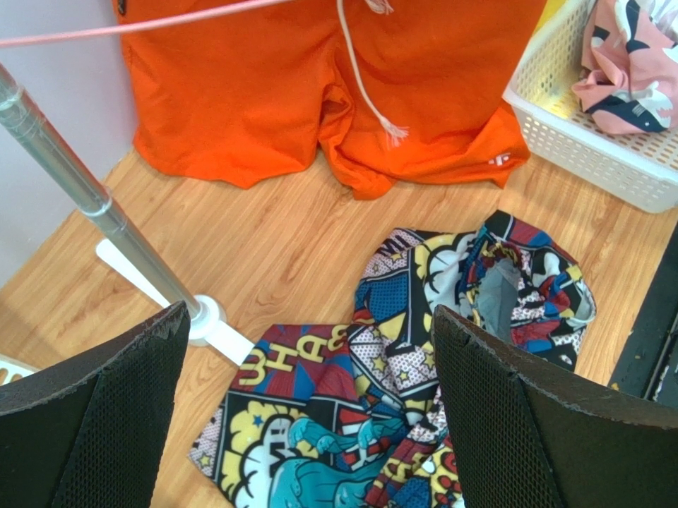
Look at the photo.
pixel column 638, row 127 distance to camera:
0.575 metres.
measured depth of pixel column 490, row 25:
0.453 metres.
closer: pixel column 482, row 470 or pixel column 676, row 80:
Pixel column 482, row 470.
